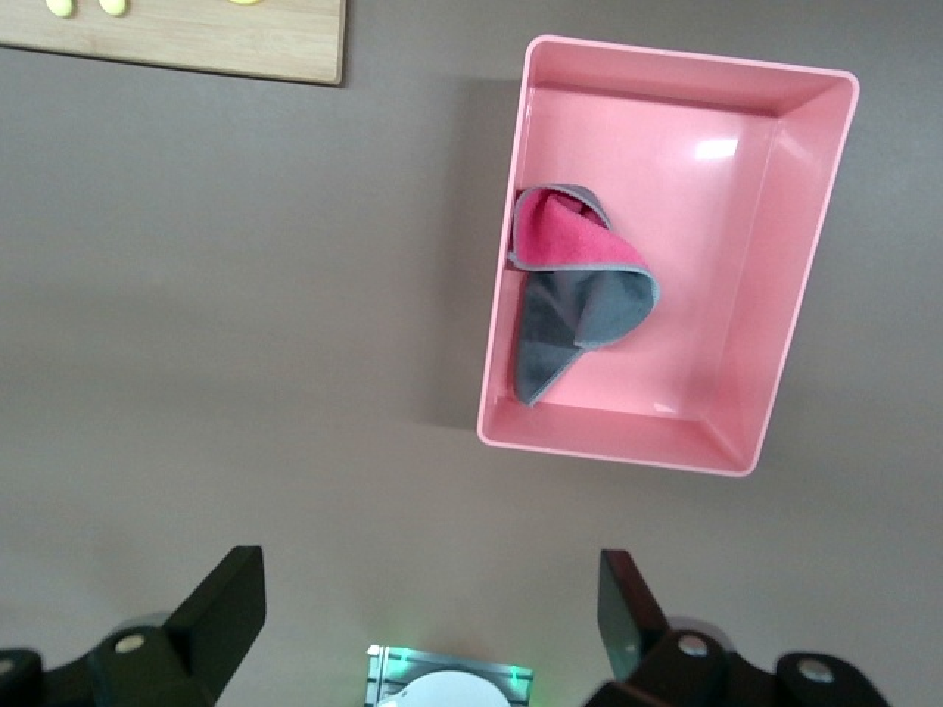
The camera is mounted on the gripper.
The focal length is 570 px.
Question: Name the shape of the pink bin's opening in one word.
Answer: Rectangular

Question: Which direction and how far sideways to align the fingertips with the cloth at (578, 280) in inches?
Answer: 4.4 right

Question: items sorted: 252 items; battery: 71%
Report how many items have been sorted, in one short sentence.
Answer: 252 items have been sorted.

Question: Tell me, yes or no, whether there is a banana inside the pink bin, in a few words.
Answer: No, there's no banana there.

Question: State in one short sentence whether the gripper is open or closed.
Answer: The gripper is open.

